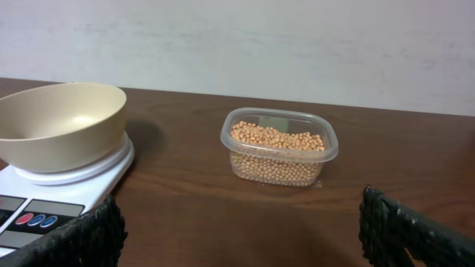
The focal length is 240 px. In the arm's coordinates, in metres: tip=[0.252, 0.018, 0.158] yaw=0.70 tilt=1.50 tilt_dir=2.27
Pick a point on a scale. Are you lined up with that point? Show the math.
Scale: at (45, 199)
Where the gripper would land if lowered straight down: below the image
Error right in the image ~ -0.216 m
Error up in the image ~ 0.139 m
Image right, in the arm's axes = (cos(yaw), sin(yaw)) = (cos(0.70), sin(0.70)) = (0.765, 0.644)
Image up, in the arm's axes = (-sin(yaw), cos(yaw)) = (-0.644, 0.765)
Move = error right * image right + error up * image up = -0.216 * (0.765, 0.644) + 0.139 * (-0.644, 0.765) = (-0.255, -0.033) m
Target = tip + move = (0.252, 0.018) + (-0.255, -0.033) = (-0.003, -0.015) m
Distance to move = sqrt((-0.255)**2 + (-0.033)**2) = 0.257 m
Lined up (within 0.02 m)? 0.257 >= 0.02, so no
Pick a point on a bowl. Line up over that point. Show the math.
Bowl: at (63, 119)
Where the gripper would land if lowered straight down: below the image
Error right in the image ~ -0.266 m
Error up in the image ~ 0.268 m
Image right, in the arm's axes = (cos(yaw), sin(yaw)) = (cos(0.70), sin(0.70)) = (0.765, 0.644)
Image up, in the arm's axes = (-sin(yaw), cos(yaw)) = (-0.644, 0.765)
Move = error right * image right + error up * image up = -0.266 * (0.765, 0.644) + 0.268 * (-0.644, 0.765) = (-0.376, 0.034) m
Target = tip + move = (0.252, 0.018) + (-0.376, 0.034) = (-0.124, 0.052) m
Distance to move = sqrt((-0.376)**2 + 0.034**2) = 0.378 m
Lined up before the move (within 0.02 m)? 0.378 >= 0.02, so no
